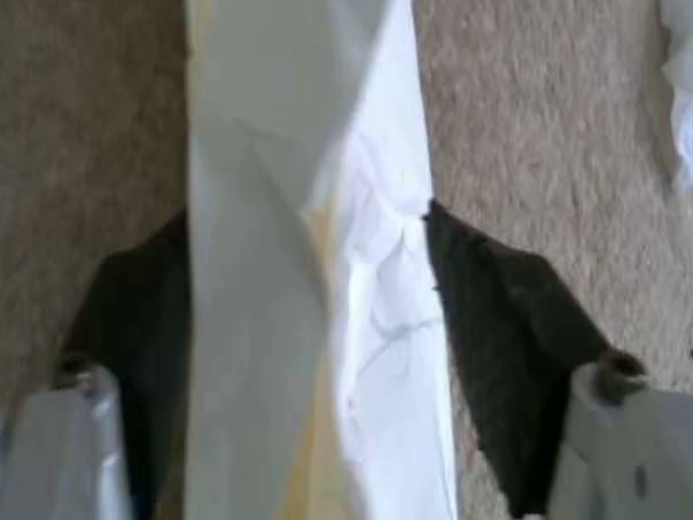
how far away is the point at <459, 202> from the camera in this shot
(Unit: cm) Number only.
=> 19.9
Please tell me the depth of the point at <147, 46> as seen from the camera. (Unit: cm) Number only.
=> 12.7
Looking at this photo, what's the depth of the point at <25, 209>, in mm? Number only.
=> 106
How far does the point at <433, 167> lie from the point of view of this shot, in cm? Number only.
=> 19.0
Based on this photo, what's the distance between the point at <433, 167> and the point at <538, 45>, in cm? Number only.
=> 8.3
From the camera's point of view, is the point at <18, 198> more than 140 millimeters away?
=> no
